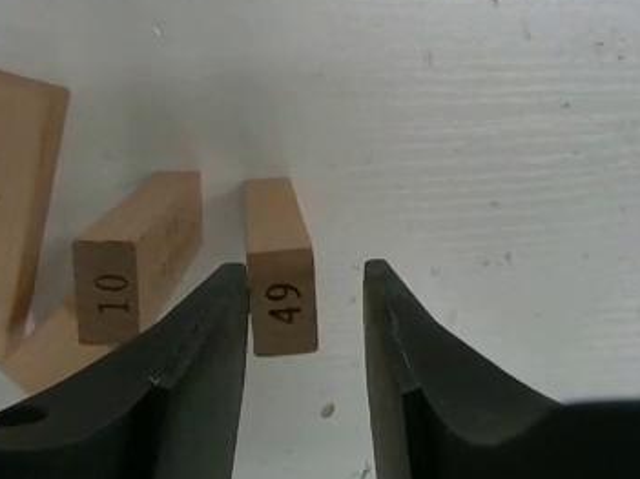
Q1. Should the jaws be shifted right to match up with the block at (4, 119)? Yes or no?
A1. no

Q2. How much farther forward along the gripper's axis is the block at (4, 119) than the fingertips?
A2. 6.8 centimeters

